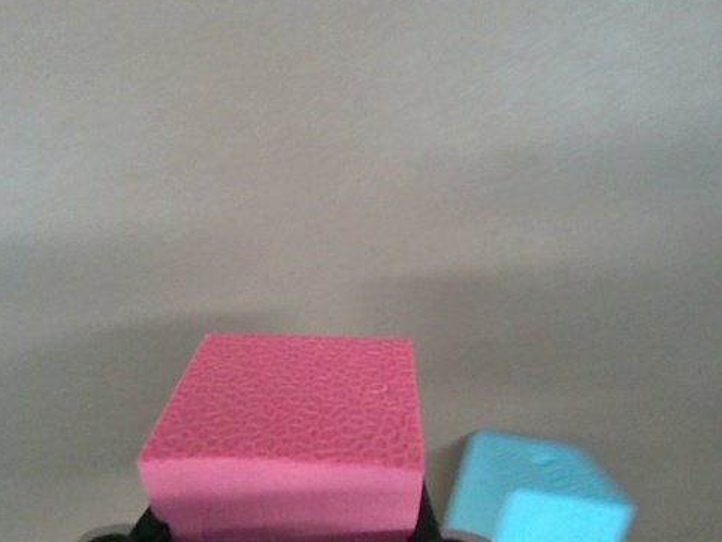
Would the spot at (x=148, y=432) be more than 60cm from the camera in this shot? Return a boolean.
false

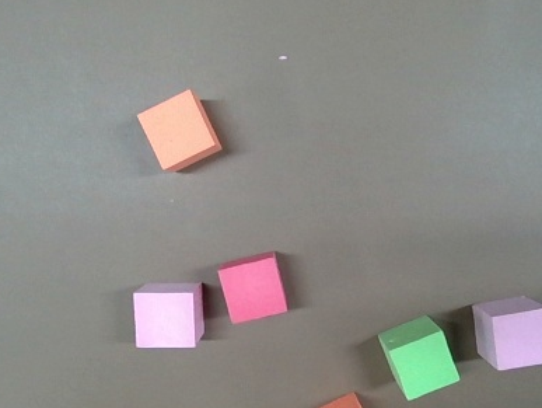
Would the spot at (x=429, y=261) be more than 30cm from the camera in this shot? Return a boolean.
true

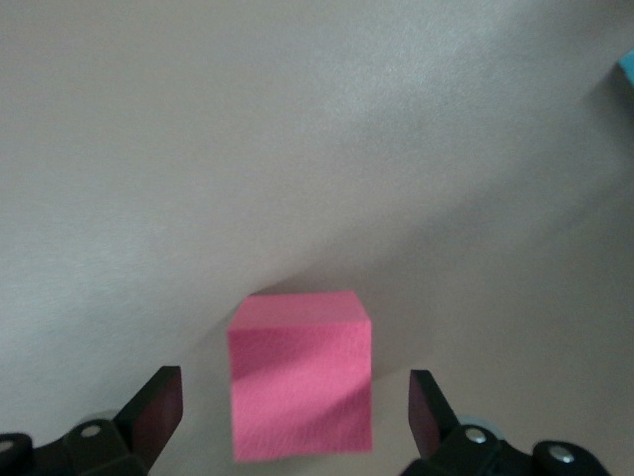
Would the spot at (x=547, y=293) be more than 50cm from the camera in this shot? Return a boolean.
false

